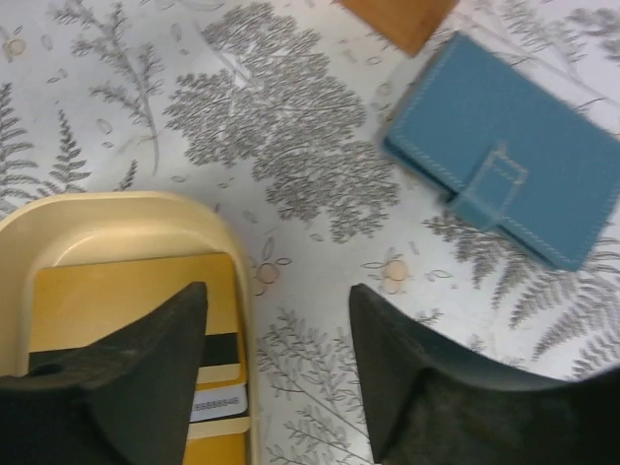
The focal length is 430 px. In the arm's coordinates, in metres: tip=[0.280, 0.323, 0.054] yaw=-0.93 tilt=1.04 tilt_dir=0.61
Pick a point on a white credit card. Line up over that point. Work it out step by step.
White credit card: pixel (218, 403)
Where the gripper would land: (272, 297)
Error right in the image ≈ -0.022 m
Error up in the image ≈ -0.043 m
Image right, in the arm's axes = (cos(yaw), sin(yaw)) = (cos(-0.93), sin(-0.93)) = (0.598, -0.802)
Image up, in the arm's axes = (-sin(yaw), cos(yaw)) = (0.802, 0.598)
Move = error right × image right + error up × image up = -0.022 × (0.598, -0.802) + (-0.043) × (0.802, 0.598) = (-0.048, -0.008) m
Goal = tip + move = (0.280, 0.323) + (-0.048, -0.008) = (0.232, 0.315) m
Distance to move = √((-0.048)² + (-0.008)²) = 0.049 m
Lined up already (within 0.02 m)? 0.049 ≥ 0.02, so no
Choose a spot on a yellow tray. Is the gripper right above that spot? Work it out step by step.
Yellow tray: pixel (74, 229)
Where the gripper would land: (272, 297)
Error right in the image ≈ -0.085 m
Error up in the image ≈ 0.028 m
Image right, in the arm's axes = (cos(yaw), sin(yaw)) = (cos(-0.93), sin(-0.93)) = (0.598, -0.802)
Image up, in the arm's axes = (-sin(yaw), cos(yaw)) = (0.802, 0.598)
Move = error right × image right + error up × image up = -0.085 × (0.598, -0.802) + 0.028 × (0.802, 0.598) = (-0.028, 0.085) m
Goal = tip + move = (0.280, 0.323) + (-0.028, 0.085) = (0.252, 0.408) m
Distance to move = √((-0.028)² + 0.085²) = 0.089 m
Lined up (within 0.02 m)? 0.089 ≥ 0.02, so no
